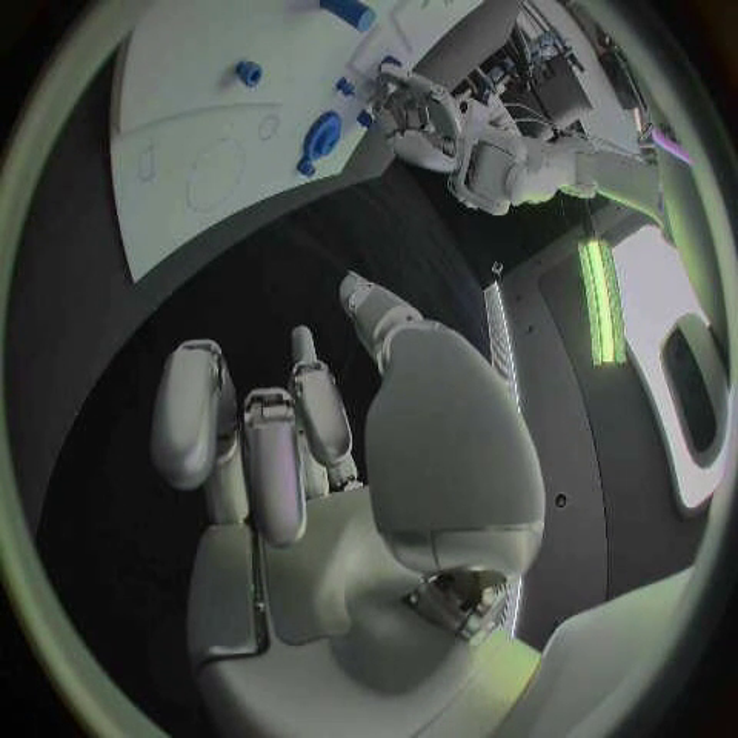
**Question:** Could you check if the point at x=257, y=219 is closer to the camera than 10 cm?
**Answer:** No.

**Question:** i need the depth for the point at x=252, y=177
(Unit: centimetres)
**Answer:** 17.0

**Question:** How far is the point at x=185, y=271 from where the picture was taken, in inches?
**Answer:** 7.0

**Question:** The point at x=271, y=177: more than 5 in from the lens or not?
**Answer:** Yes.

